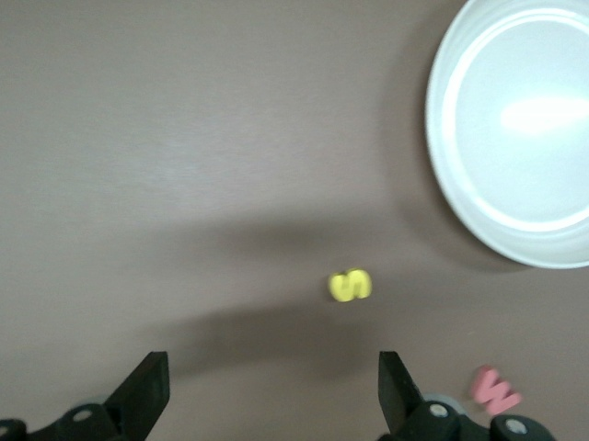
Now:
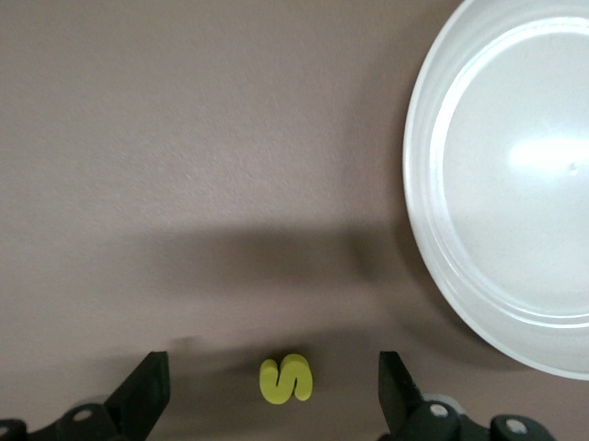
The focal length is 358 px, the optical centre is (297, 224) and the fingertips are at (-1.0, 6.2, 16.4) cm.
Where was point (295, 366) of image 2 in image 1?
[356, 274]
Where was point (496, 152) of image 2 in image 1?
[492, 112]
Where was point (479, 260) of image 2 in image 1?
[491, 198]
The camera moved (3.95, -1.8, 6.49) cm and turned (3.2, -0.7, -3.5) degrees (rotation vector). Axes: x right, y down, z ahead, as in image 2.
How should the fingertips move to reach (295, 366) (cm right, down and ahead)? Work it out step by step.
Match in image 1: (356, 274)
Lens distortion: small
Without the rotation = (356, 274) rotated by (-3.2, 0.7, 3.5) degrees = (357, 298)
Shift in y = 298 − 366 = -68 px
Pixels from centre = 298 − 224 = 74 px
Depth = (focal length × move down − pixels from centre × move ahead) ÷ shift = (358 × (-1.8) − 74 × 6.49) ÷ (-68) = (-644.4 − 480.26) ÷ (-68) = -1124.66 ÷ (-68) = 16.5 cm
Right of the camera = (x − centre x) × depth ÷ focal length = (295 − 297) × 16.5 ÷ 358 = -0.1 cm
Down from the camera = (y − centre y) × depth ÷ focal length = (366 − 224) × 16.5 ÷ 358 = 6.5 cm
Offset = (right, down, depth) − fingertips = (-0.1, 6.5, 16.5) − (-1.0, 6.2, 16.4) = (0.9, 0.3, 0.1) cm
Is that point where the fingertips would close? yes
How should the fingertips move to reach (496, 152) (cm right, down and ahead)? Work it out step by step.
Match in image 1: (492, 112)
Lens distortion: small
Without the rotation = (492, 112) rotated by (-3.2, 0.7, 3.5) degrees = (501, 145)
Shift in y = 145 − 152 = -7 px, too small to triangulate
Depth by eye ≈ 17.8 cm
Right of the camera ≈ 10.0 cm
Down from the camera ≈ -3.7 cm
Offset = (right, down, depth) − fingertips = (10.0, -3.7, 17.8) − (-1.0, 6.2, 16.4) = (11.0, -9.9, 1.4) cm
Is that point where the fingertips would close? no
